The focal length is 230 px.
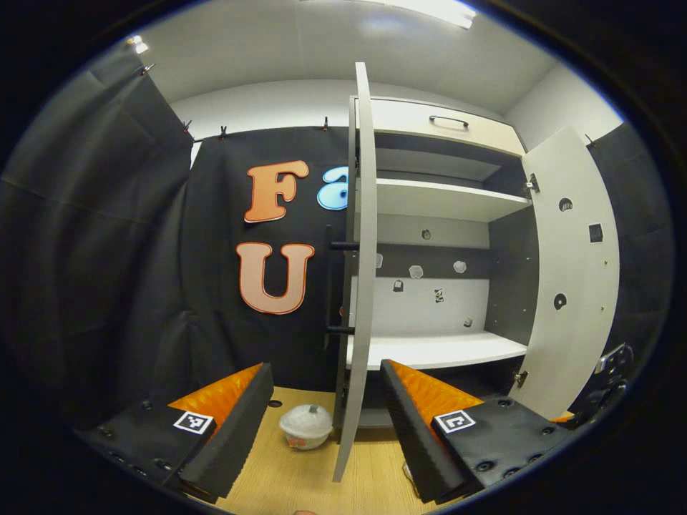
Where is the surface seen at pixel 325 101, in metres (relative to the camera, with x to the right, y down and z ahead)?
(-0.083, -1.053, 1.056)

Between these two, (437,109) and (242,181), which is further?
(242,181)

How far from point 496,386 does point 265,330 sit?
88.2 centimetres

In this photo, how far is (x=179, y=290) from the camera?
73.0 centimetres

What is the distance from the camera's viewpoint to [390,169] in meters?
0.750

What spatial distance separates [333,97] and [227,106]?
681mm

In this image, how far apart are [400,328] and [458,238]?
397mm

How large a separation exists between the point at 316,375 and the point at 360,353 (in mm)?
770

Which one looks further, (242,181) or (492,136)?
(242,181)

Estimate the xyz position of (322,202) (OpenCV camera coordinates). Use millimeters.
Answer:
(-81, -248, 874)

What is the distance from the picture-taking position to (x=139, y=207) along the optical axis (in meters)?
0.531

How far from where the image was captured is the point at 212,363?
0.734m

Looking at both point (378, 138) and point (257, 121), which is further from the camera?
point (257, 121)

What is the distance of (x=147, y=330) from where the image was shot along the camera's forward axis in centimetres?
52.3

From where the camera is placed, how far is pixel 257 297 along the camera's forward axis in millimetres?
826

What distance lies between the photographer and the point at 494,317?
0.615 meters

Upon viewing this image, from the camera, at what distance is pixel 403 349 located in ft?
1.736

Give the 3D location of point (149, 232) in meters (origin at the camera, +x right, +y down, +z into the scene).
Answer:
(-0.692, -0.105, 0.602)

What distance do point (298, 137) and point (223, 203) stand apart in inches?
19.68

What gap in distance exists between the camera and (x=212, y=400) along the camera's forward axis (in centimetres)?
7.9

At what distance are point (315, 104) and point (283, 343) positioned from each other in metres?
1.423
